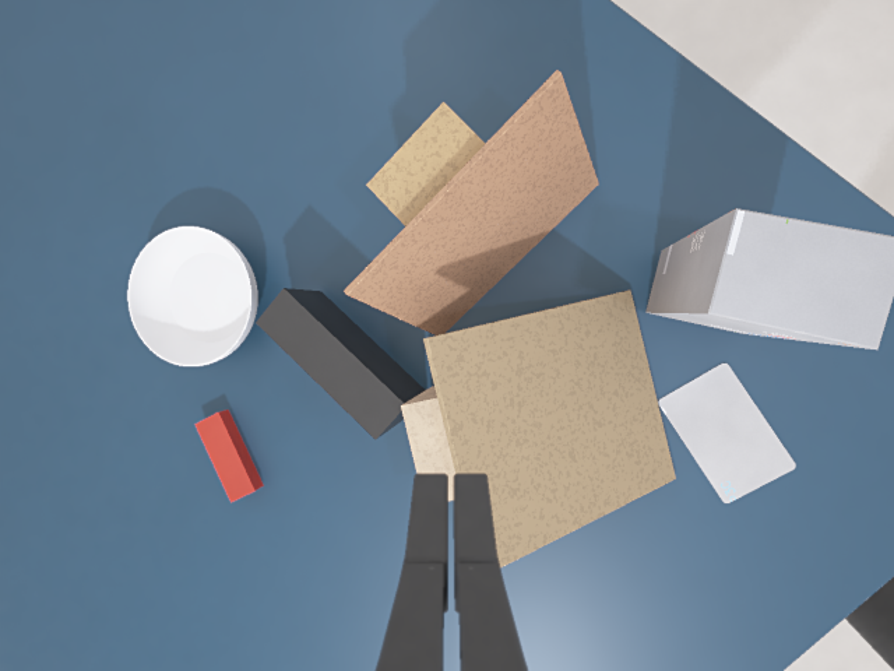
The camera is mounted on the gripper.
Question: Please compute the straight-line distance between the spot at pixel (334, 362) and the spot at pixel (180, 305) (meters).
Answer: 0.174 metres

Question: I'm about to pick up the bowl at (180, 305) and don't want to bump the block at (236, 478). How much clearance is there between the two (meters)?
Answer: 0.042 metres

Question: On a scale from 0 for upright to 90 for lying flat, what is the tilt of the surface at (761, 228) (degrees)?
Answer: 90 degrees

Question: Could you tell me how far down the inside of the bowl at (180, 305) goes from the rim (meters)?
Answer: 0.025 metres

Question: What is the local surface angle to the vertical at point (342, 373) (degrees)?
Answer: 90 degrees

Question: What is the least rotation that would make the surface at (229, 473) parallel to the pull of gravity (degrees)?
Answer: 90 degrees

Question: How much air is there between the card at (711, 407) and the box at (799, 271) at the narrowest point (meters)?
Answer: 0.023 metres

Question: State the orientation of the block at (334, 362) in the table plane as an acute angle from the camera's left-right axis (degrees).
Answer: 42 degrees

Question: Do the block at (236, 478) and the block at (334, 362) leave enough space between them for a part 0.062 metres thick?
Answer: yes

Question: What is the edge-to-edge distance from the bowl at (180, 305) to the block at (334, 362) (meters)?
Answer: 0.023 metres

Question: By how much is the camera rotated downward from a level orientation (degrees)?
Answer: 78 degrees

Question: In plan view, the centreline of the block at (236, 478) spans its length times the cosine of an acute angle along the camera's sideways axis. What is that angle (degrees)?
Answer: 63 degrees

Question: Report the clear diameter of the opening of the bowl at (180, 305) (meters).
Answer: 0.107 metres

